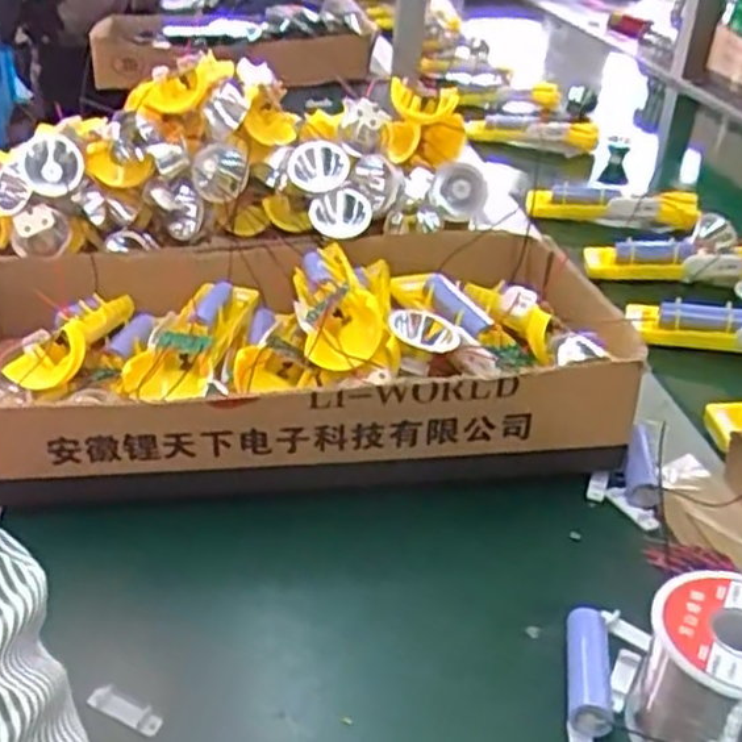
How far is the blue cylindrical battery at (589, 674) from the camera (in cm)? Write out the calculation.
Edge pixels: (590, 607), (589, 741)
True size ≈ 6.0 cm
Size in pixels = √((590 - 589)² + (741 - 607)²) = 134 px
Focal length ≈ 910 px
Depth = focal length · true size / size in pixels = 910 · 6.0 / 134 = 40.7 cm
